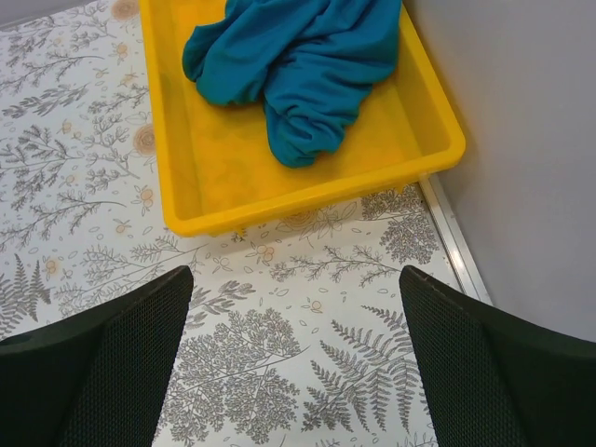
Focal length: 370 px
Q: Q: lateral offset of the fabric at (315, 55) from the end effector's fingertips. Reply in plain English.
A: Measured sideways from the fingers, the position of the fabric at (315, 55) is 15 millimeters to the right.
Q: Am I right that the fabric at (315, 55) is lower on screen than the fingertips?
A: No.
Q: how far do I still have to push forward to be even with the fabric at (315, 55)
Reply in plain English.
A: The approach-axis offset between the TCP and the fabric at (315, 55) is 246 millimeters.
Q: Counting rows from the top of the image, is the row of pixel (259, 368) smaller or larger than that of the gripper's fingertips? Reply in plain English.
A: The row number is larger for pixel (259, 368).
